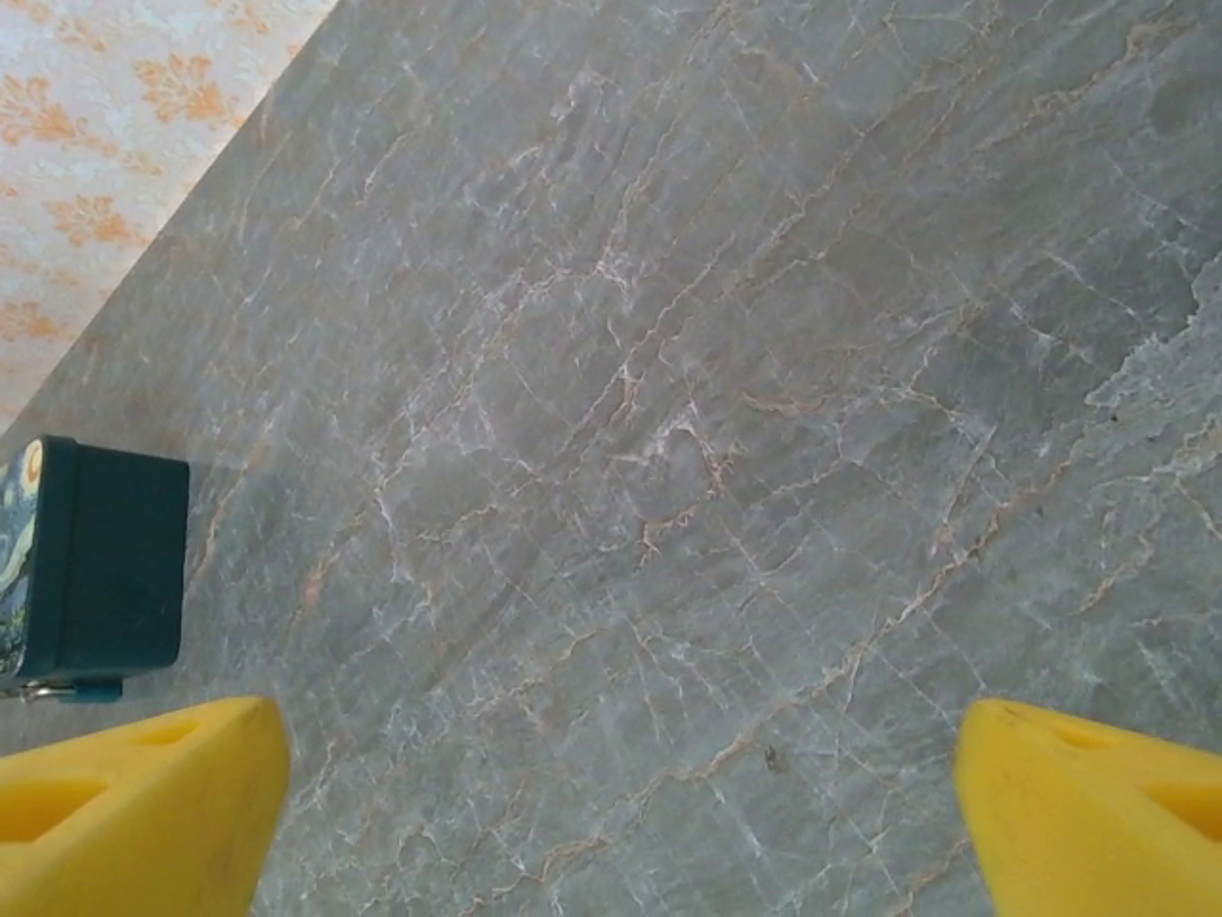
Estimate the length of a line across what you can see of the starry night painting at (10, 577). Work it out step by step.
Physical span ~ 12.2 cm
Opposite edges: (2, 675), (22, 449)
Span in pixels = sqrt((22 - 2)**2 + (675 - 449)**2) = 227 px
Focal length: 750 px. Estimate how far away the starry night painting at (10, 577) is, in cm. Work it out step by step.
Depth = focal length * physical span / span in pixels = 750 * 12.2 / 227 = 40.3 cm
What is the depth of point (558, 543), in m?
0.27
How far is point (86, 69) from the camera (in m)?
0.45
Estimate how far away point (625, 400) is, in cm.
25.9
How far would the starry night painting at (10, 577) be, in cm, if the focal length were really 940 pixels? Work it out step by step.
Depth = focal length * physical span / span in pixels = 940 * 12.2 / 227 = 50.5 cm
